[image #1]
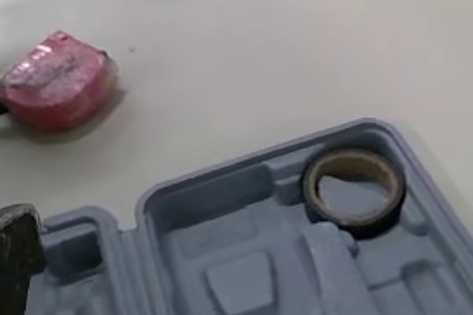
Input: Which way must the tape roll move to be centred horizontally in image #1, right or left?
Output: left
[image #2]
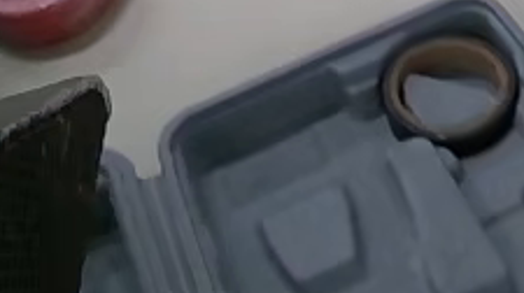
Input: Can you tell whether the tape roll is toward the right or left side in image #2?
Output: right
